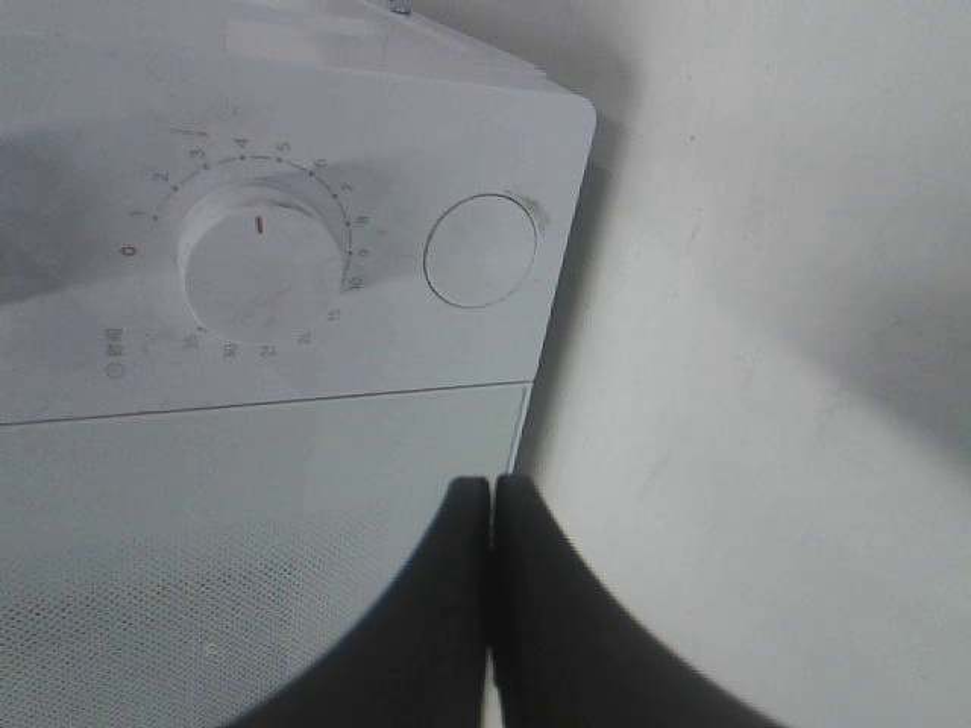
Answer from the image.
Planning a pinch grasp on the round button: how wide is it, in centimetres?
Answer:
The round button: about 3.5 centimeters.
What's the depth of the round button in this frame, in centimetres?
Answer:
Estimated at 21.9 centimeters.
